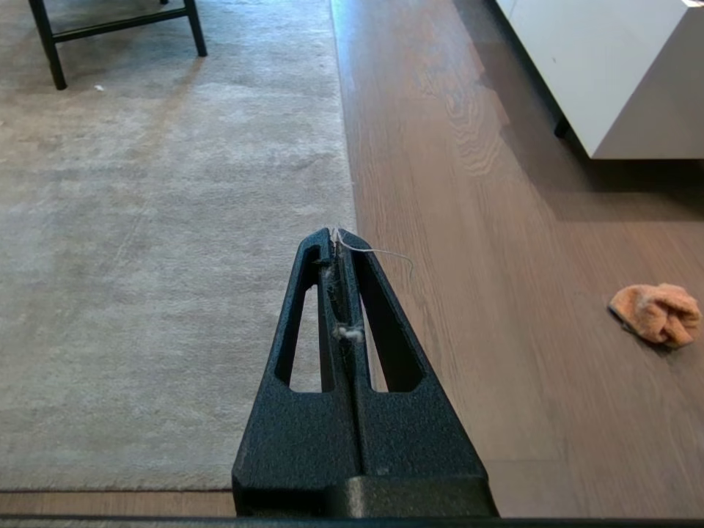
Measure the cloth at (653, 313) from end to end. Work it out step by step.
Actual span ≈ 10.8 cm
Edge pixels: (647, 343), (661, 283)
Apparent span = √((661 - 647)² + (343 - 283)²) = 62 px
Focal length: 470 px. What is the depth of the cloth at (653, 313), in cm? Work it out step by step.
Distance from the camera = focal length × actual span / apparent span = 470 × 10.8 / 62 = 81.9 cm
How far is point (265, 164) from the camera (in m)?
1.09
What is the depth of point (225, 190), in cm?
104.1
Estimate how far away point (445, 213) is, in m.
1.01
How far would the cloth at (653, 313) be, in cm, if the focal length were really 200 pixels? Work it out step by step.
Distance from the camera = focal length × actual span / apparent span = 200 × 10.8 / 62 = 34.8 cm
